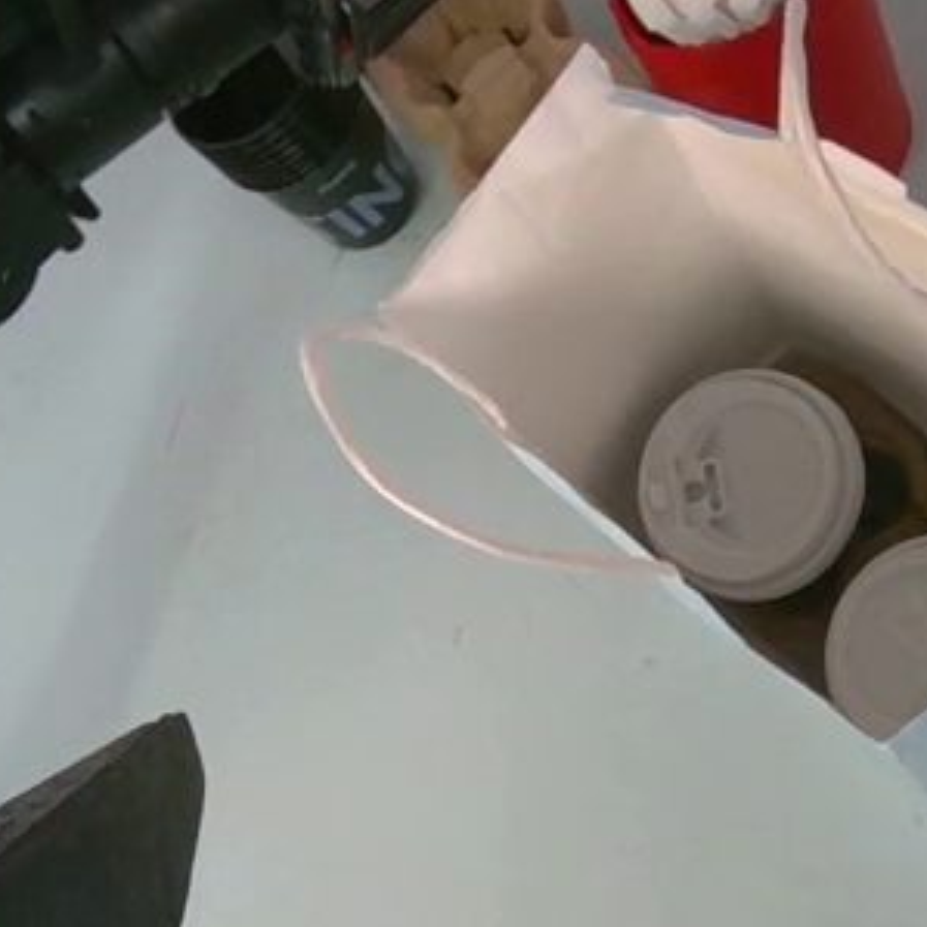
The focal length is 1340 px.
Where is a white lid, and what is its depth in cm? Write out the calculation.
Pixel: (754, 472)
Endpoints: (751, 370), (751, 599)
Apparent size = 599 - 370 = 229 px
Physical size ≈ 9.0 cm
Depth = focal length · physical size / apparent size = 1340 · 9.0 / 229 = 52.7 cm
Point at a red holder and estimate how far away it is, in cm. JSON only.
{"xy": [717, 75], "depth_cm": 55.6}
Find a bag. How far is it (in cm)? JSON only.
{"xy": [671, 234], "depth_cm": 48.1}
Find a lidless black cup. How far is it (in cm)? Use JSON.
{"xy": [289, 137], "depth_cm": 65.4}
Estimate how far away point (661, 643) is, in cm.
64.0
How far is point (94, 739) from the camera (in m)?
0.752
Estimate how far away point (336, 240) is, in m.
0.753
